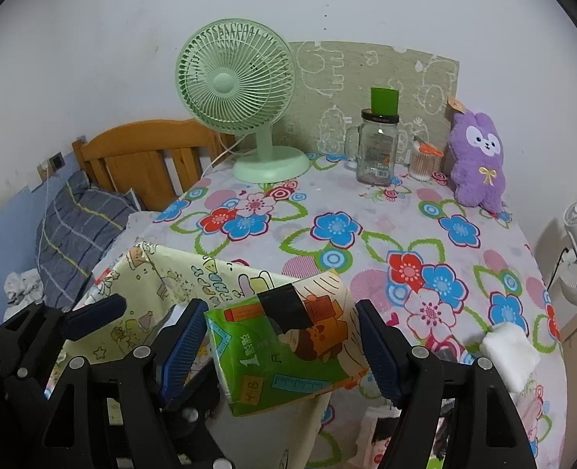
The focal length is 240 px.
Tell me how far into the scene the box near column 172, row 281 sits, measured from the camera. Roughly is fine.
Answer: Close to 21 cm.
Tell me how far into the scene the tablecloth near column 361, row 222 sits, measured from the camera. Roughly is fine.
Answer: Close to 37 cm.
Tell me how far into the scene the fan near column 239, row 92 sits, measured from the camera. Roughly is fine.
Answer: Close to 33 cm.
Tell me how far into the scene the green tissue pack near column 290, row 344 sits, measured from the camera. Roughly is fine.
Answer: Close to 10 cm.
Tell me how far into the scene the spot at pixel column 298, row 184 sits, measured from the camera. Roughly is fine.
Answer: Close to 46 cm.
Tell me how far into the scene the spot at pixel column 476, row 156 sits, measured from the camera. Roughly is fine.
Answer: Close to 35 cm.
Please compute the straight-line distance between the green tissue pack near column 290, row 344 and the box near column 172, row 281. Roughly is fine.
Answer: Somewhere around 16 cm.
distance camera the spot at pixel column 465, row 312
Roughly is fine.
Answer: Approximately 22 cm.
